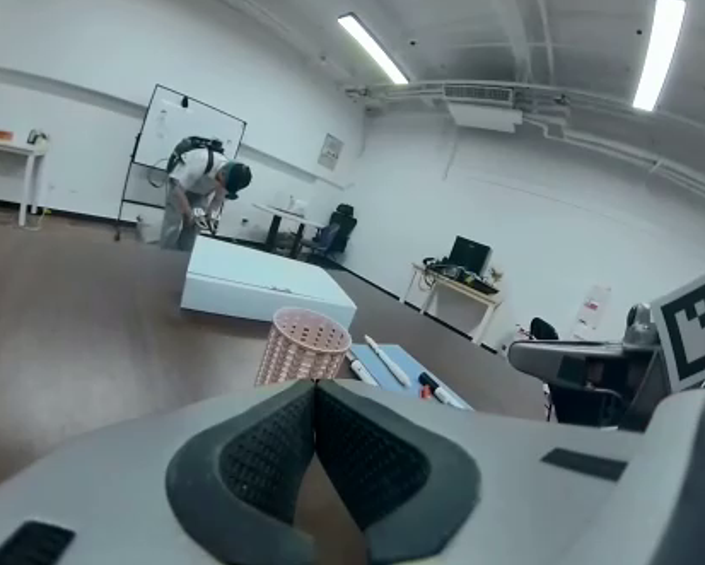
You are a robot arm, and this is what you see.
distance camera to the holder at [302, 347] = 22.8 centimetres.
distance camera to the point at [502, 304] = 324.5 centimetres.
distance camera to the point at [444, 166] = 370.5 centimetres.
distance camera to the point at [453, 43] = 231.7 centimetres.
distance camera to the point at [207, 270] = 37.3 centimetres.
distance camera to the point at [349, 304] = 51.4 centimetres.
